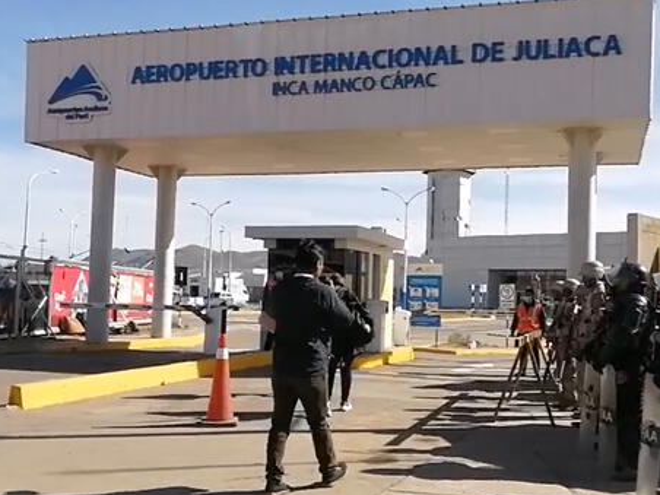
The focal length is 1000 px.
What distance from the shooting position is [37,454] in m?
9.25

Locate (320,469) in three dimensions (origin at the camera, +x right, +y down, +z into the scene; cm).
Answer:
(-7, 173, 781)

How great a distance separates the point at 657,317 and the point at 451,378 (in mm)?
11707

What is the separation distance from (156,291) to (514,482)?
19.9 metres

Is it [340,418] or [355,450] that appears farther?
[340,418]

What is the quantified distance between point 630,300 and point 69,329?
22517mm

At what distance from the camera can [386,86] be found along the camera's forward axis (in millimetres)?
20934

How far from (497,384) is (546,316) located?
4381 mm

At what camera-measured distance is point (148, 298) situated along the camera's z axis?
36731 mm

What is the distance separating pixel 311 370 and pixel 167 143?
1669 cm

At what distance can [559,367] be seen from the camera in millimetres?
14684

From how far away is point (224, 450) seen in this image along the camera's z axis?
955cm

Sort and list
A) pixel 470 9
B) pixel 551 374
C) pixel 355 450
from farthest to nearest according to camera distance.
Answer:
pixel 470 9
pixel 551 374
pixel 355 450

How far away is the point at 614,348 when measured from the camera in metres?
8.08

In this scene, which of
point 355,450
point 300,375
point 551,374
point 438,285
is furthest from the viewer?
point 438,285

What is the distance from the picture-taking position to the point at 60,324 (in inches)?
1113

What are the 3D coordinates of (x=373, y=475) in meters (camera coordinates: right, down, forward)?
(0.37, 1.93, 8.46)

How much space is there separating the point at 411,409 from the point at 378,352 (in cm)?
856

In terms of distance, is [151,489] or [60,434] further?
[60,434]

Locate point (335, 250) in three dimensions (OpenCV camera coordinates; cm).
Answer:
(11, 6, 2078)

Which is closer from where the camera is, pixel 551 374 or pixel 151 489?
pixel 151 489

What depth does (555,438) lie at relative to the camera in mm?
10898

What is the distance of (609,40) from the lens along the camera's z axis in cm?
1920
